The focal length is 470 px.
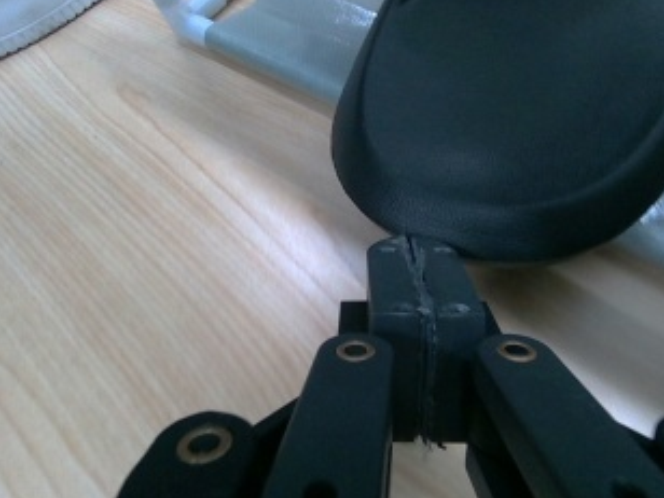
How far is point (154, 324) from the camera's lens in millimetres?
150

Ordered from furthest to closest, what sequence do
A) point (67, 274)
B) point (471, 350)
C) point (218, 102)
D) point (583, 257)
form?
1. point (218, 102)
2. point (67, 274)
3. point (583, 257)
4. point (471, 350)

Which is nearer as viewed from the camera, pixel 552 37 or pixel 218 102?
pixel 552 37

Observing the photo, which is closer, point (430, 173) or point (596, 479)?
point (596, 479)

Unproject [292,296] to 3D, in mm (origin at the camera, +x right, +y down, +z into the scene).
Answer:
(-12, 14, 143)

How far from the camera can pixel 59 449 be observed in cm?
13.8

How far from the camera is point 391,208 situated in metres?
0.104

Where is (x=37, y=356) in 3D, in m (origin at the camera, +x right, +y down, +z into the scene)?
(-0.092, 0.034, 0.155)

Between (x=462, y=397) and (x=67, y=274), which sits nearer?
(x=462, y=397)

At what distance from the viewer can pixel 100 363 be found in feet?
0.486

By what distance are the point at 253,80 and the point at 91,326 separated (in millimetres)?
110

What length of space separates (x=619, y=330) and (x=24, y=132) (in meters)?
0.237

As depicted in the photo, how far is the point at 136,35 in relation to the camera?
226 millimetres

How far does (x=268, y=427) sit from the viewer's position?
0.067 metres

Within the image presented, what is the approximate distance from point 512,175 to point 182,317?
106 millimetres

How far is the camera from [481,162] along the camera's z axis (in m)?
0.098

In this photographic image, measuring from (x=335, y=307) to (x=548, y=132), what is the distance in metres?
0.074

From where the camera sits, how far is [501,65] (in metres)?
0.114

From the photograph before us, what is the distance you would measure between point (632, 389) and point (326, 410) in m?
0.090

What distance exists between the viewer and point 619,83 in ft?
0.317

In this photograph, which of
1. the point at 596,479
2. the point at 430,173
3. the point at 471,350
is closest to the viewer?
the point at 596,479

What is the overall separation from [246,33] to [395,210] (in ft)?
0.427

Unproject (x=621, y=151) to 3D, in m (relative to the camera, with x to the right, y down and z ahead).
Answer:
(0.058, -0.019, 0.089)
